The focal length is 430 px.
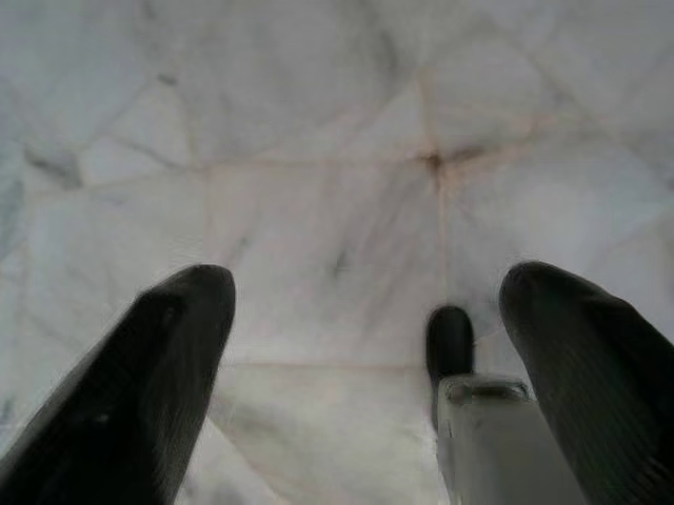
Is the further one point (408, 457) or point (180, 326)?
point (408, 457)

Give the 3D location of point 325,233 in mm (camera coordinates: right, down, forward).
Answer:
(-26, -32, 674)

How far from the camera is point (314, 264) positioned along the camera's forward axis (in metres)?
0.673

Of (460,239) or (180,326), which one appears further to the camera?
(460,239)

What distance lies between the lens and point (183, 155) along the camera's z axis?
2.382 ft

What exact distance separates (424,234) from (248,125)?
339 millimetres

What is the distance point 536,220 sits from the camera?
64.8 centimetres

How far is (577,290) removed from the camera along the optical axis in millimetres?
81

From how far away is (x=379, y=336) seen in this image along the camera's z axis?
2.157ft

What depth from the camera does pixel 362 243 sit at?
0.668 metres

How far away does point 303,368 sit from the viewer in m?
0.665

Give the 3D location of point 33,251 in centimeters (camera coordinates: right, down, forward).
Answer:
(-55.4, -0.3, 76.1)

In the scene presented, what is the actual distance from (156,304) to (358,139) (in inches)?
25.19

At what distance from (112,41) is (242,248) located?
51.6 centimetres

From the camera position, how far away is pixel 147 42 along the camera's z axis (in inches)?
31.90

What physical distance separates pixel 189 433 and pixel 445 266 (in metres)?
0.608

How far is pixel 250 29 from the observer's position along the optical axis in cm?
75.7

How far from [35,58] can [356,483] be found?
984 mm

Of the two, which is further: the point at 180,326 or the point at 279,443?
the point at 279,443

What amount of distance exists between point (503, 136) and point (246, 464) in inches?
25.48

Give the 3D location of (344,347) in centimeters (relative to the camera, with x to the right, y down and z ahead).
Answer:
(0.4, 14.5, 66.1)
